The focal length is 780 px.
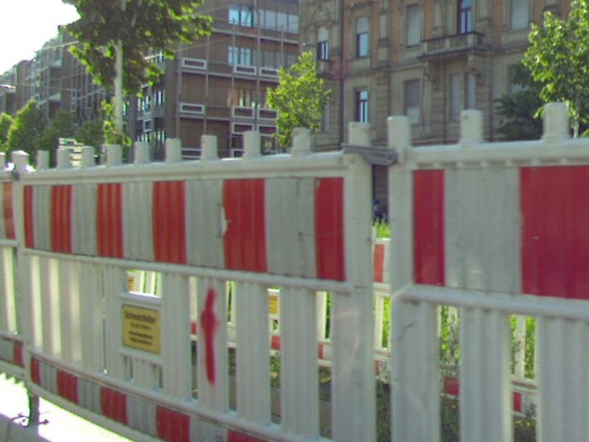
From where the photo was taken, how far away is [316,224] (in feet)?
79.7

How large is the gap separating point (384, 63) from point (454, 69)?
488 cm

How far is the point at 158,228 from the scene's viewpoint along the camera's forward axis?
1129 inches

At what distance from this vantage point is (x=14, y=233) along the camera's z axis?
3784mm

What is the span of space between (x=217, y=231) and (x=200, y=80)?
24448 millimetres

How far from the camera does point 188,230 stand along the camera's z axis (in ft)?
89.9

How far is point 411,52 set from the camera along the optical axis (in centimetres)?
4051

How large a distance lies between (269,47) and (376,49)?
123 ft

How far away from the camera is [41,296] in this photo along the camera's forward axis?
9253 millimetres

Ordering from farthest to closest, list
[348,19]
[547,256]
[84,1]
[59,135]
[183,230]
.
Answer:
[59,135], [348,19], [183,230], [547,256], [84,1]

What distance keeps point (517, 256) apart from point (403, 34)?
27895mm

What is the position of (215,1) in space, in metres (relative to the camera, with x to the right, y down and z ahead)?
(-0.22, -0.62, 2.33)

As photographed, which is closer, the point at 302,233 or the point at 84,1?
the point at 84,1

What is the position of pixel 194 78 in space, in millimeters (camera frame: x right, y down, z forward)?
(-299, -434, 2522)

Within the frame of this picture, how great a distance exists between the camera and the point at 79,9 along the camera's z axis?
1052cm

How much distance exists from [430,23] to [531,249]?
26.7 metres

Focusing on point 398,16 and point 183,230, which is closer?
point 183,230

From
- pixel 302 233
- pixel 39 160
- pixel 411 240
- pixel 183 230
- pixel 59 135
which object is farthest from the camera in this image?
pixel 39 160

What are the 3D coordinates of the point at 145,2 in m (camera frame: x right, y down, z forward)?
(-1.79, -2.63, 10.03)

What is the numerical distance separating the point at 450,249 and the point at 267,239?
30.0ft

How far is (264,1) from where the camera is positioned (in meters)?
2.25

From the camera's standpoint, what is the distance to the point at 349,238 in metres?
19.7
